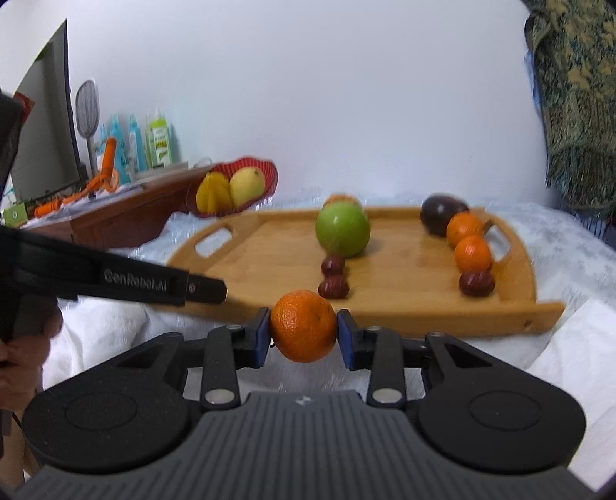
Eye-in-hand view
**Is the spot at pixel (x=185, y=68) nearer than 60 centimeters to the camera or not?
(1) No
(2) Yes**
(1) No

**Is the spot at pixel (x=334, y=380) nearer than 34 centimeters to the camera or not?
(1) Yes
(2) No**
(1) Yes

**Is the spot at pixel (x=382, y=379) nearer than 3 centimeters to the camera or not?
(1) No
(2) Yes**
(1) No

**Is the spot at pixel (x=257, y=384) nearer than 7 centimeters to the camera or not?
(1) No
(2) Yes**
(1) No

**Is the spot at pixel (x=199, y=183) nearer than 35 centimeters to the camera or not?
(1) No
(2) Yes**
(1) No

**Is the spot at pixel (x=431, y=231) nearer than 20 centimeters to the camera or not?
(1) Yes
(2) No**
(2) No

